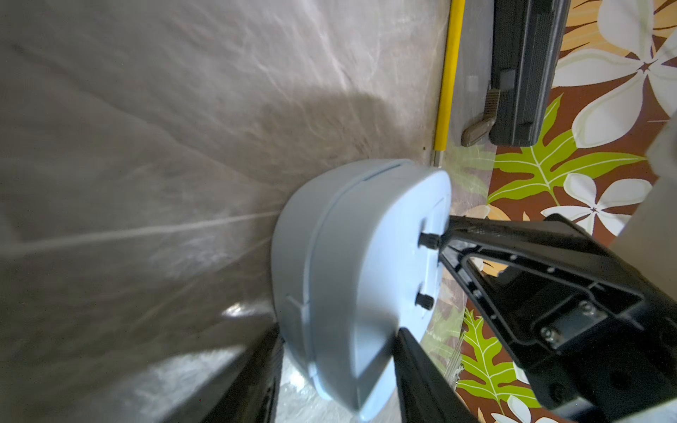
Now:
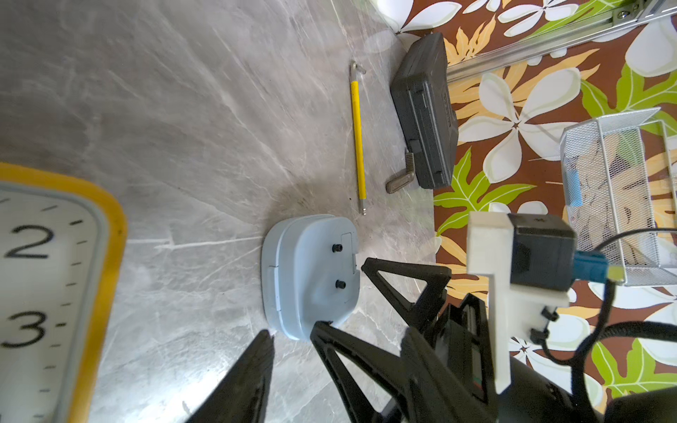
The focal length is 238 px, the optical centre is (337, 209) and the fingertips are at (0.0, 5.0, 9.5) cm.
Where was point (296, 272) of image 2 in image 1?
[359, 296]
